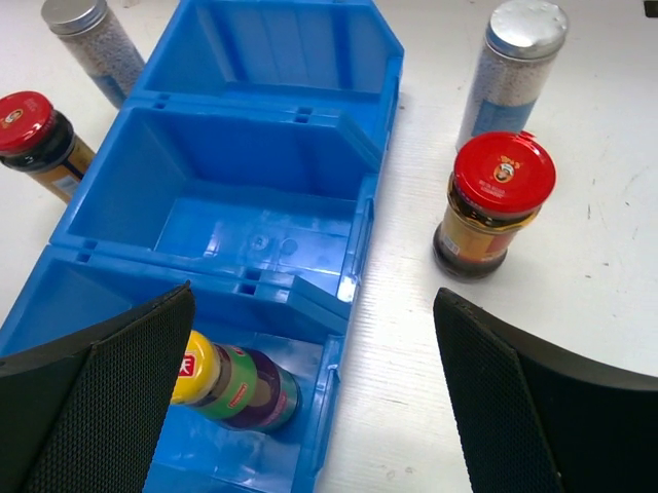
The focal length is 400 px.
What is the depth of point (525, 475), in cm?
8.1
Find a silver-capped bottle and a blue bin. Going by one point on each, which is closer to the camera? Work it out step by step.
Silver-capped bottle: at (526, 30), depth ≈ 29.9 cm
Blue bin: at (321, 57), depth ≈ 45.2 cm
Comparison: 29.9 < 45.2
Closer: silver-capped bottle
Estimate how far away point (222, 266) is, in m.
0.287
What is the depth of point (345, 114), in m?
0.338
